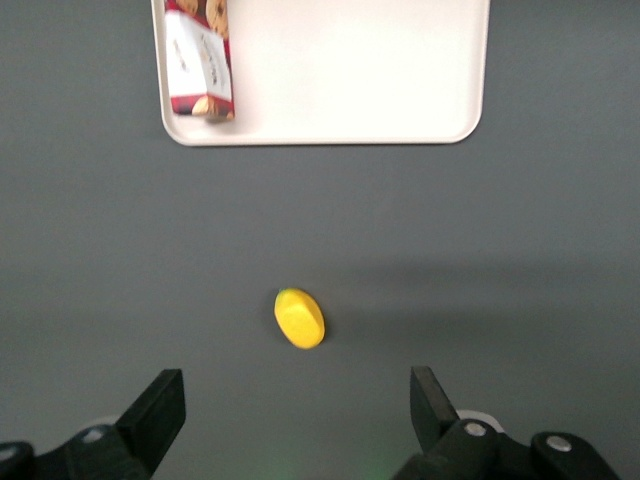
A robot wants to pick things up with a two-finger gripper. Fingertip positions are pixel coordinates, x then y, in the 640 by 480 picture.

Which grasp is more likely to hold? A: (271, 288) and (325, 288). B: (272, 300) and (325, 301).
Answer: B

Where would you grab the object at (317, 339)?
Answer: [[272, 294], [330, 329]]

